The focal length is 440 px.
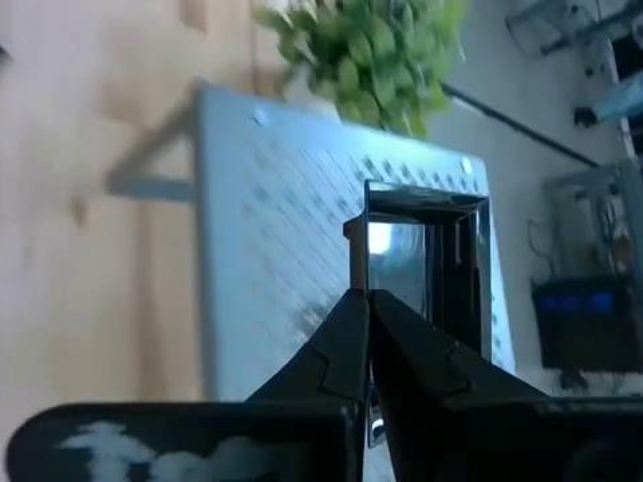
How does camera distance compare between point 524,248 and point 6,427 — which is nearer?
point 6,427

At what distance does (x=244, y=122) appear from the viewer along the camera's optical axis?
0.196 m

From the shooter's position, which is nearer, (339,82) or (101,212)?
(101,212)

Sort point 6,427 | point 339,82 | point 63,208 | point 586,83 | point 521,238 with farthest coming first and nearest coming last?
point 586,83 → point 521,238 → point 339,82 → point 63,208 → point 6,427

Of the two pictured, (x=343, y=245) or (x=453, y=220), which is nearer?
(x=453, y=220)

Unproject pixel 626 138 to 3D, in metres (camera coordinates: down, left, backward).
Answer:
(-0.847, -2.519, -3.500)

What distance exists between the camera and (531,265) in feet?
7.773

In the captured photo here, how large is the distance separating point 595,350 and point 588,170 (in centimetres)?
108.0

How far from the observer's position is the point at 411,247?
5.38 inches

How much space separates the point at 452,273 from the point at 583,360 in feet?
8.099

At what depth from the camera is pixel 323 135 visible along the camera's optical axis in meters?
0.225

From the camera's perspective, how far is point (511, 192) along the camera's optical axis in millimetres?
2366

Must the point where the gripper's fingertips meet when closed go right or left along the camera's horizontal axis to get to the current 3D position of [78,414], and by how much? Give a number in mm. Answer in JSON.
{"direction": "left", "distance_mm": 33}

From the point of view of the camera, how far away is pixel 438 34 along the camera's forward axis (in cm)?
31.0

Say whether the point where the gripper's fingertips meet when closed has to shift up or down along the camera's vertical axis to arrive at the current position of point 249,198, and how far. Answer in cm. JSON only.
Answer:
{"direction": "up", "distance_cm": 3.7}

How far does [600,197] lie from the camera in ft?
8.187

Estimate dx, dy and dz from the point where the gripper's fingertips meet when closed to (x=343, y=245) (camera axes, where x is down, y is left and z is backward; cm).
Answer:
(-1.6, 0.3, -11.3)

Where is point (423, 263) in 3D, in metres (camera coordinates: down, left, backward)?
(0.007, -0.033, -0.139)

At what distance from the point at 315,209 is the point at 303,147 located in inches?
1.22

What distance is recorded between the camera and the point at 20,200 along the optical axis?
0.267 m

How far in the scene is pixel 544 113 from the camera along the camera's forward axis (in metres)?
2.815

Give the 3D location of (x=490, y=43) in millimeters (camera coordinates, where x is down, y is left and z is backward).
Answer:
(-1155, -991, -2507)

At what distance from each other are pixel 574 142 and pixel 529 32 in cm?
82.8

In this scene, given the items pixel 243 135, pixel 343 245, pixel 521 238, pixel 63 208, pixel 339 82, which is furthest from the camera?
pixel 521 238

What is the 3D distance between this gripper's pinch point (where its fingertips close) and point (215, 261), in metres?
0.088

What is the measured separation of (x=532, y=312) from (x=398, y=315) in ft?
8.174

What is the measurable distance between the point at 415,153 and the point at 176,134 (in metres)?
0.146
